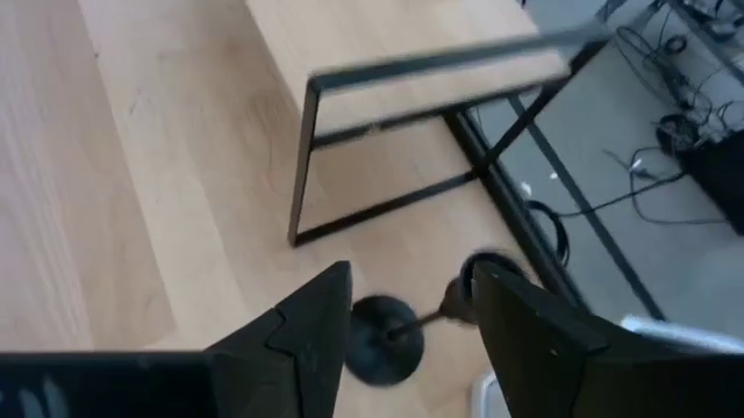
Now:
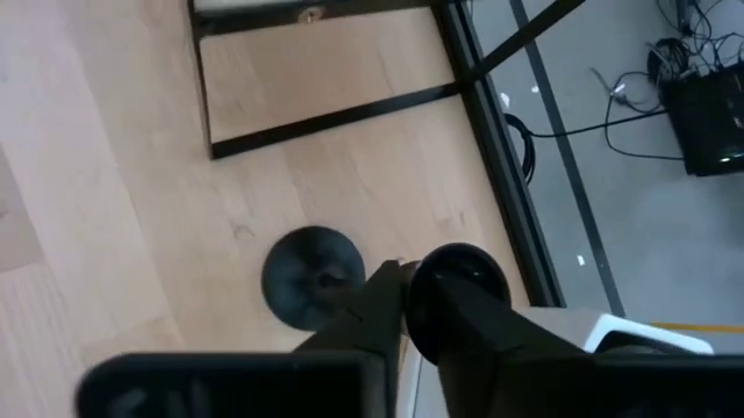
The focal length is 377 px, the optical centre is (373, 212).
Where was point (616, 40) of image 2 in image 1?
[620, 122]
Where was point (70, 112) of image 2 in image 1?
[196, 222]
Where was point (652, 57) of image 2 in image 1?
[660, 133]
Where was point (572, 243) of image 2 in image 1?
hidden
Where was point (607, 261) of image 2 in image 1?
hidden
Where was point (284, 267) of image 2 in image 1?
[357, 332]
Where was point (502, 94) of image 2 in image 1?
[523, 183]
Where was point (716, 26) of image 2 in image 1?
[713, 97]
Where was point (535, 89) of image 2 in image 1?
[553, 176]
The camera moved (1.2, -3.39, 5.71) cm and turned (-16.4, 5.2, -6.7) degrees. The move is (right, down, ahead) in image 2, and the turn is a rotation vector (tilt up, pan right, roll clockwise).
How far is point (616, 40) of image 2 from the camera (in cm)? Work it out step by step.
Match in image 1: (620, 122)
Lens distortion: small
Without the rotation = (620, 122) rotated by (16.4, -5.2, 6.7) degrees = (611, 36)
Parallax in x = 611 − 616 = -5 px, too small to triangulate
Depth by eye ≈ 173.5 cm
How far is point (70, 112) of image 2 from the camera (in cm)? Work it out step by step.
Match in image 1: (196, 222)
Lens distortion: small
Without the rotation = (196, 222) rotated by (16.4, -5.2, 6.7) degrees = (150, 84)
Parallax in x = 150 − 70 = 80 px
Pixels from centre = 150 − 373 = -223 px
Depth = (focal length × move right − pixels from centre × move ahead) ÷ parallax = (377 × 1.2 − (-223) × 5.71) ÷ 80 = (452.4 − (-1273.33)) ÷ 80 = 1725.73 ÷ 80 = 21.6 cm
